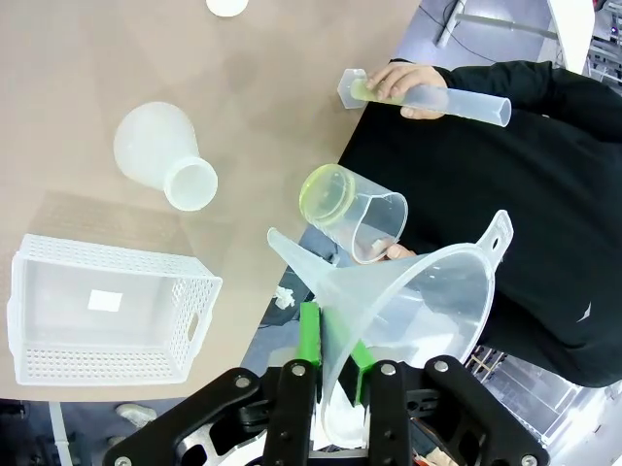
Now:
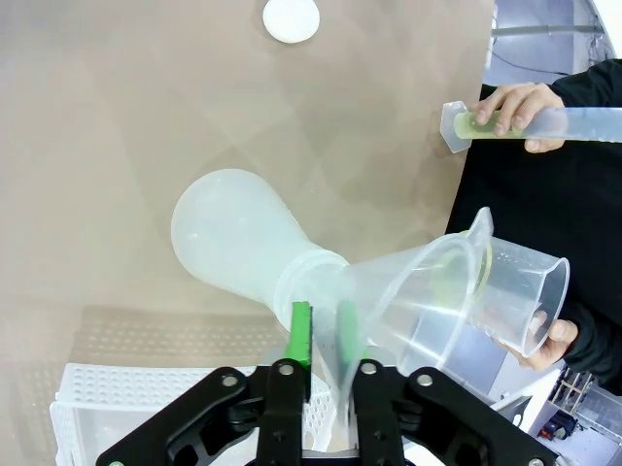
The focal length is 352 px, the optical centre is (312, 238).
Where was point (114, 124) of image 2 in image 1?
[88, 59]
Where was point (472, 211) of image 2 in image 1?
[362, 157]
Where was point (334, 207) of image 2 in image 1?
[239, 136]
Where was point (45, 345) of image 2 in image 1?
[12, 218]
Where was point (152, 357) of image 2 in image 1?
[88, 234]
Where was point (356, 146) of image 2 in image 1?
[263, 93]
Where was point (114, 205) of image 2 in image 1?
[79, 116]
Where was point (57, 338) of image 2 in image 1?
[22, 213]
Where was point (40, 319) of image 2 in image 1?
[12, 198]
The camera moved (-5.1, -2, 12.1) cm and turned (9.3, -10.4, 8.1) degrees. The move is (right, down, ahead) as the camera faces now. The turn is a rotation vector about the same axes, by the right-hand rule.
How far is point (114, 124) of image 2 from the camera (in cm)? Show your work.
Same point in image 1: (88, 59)
Lens distortion: too large to triangulate
Depth ~ 24.1 cm
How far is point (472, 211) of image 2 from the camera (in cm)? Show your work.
Same point in image 1: (362, 157)
Lens distortion: too large to triangulate
Depth ~ 48.5 cm
